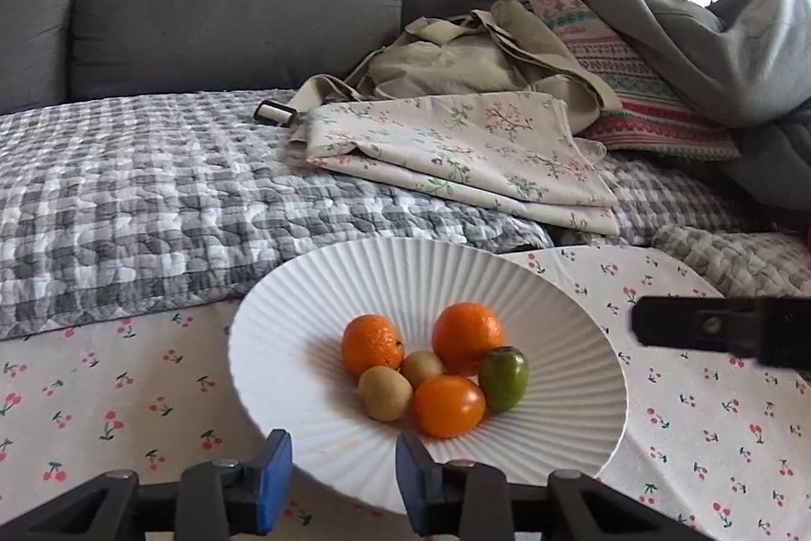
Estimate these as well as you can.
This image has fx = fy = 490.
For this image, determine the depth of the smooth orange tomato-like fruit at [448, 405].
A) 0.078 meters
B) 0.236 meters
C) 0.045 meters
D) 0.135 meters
B
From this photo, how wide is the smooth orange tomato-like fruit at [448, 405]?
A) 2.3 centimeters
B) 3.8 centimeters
B
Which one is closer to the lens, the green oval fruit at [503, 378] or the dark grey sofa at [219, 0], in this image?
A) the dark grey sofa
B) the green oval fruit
B
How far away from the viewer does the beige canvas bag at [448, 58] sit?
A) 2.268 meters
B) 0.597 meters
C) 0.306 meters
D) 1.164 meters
B
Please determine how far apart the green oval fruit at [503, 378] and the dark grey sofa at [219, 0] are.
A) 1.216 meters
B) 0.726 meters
B
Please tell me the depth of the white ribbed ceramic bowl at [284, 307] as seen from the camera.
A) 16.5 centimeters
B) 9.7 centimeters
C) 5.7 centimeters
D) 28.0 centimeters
D
